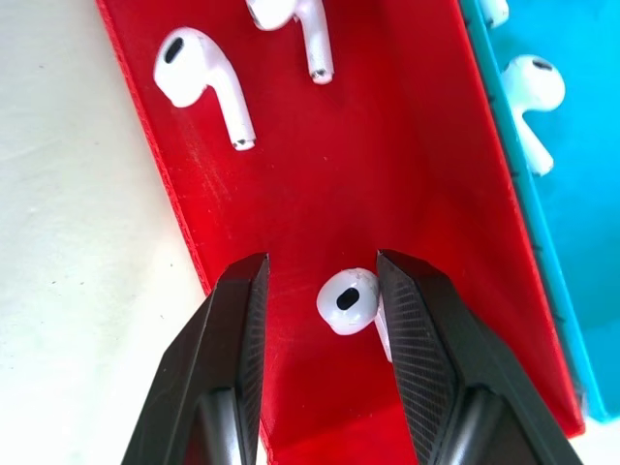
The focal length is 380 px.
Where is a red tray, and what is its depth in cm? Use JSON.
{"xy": [384, 157], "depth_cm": 11.9}
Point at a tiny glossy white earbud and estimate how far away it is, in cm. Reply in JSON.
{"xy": [533, 82], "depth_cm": 10.7}
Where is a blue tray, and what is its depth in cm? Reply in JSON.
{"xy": [582, 39], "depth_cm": 12.4}
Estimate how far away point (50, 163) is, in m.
0.115
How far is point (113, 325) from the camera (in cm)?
11.9
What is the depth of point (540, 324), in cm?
8.9
